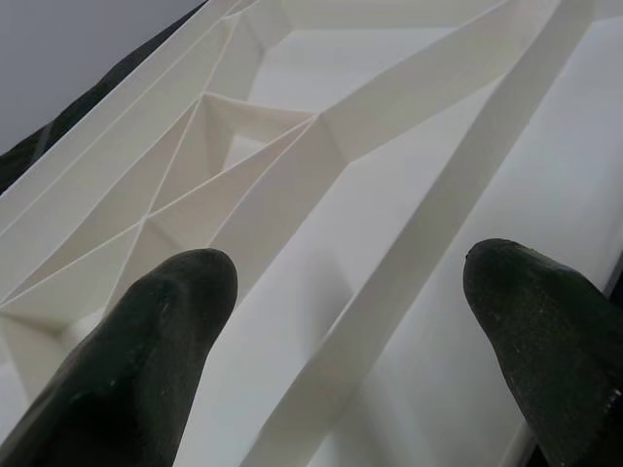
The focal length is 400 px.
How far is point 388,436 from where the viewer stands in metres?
0.12

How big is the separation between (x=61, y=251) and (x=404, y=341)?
18.2cm

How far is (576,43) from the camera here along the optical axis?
0.17 m

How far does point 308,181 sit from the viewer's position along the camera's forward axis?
0.18 meters

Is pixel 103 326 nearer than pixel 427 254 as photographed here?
Yes

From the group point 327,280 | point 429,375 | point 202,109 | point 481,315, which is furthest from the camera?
point 202,109

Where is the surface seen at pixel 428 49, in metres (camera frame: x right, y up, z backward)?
(0.049, 0.080, -0.171)

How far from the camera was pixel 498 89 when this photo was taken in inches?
5.77

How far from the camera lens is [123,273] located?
0.18 m

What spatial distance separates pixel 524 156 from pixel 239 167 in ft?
0.38

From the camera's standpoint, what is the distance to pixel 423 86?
0.587 feet

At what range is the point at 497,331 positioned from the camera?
0.09 m

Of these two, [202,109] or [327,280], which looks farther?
[202,109]

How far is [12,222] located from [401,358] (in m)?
0.24

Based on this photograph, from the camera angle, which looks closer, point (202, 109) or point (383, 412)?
point (383, 412)

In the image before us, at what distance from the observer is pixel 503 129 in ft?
0.50

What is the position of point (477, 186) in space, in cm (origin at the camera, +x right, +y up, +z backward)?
(6.1, 1.8, -14.9)

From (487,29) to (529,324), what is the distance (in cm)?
14.4

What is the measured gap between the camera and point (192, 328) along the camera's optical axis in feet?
0.25

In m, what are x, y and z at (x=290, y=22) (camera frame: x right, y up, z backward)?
(-0.018, 0.154, -0.288)

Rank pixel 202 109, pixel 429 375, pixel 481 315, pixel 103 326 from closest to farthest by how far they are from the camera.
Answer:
pixel 103 326 < pixel 481 315 < pixel 429 375 < pixel 202 109

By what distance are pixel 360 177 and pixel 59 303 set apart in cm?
16.0
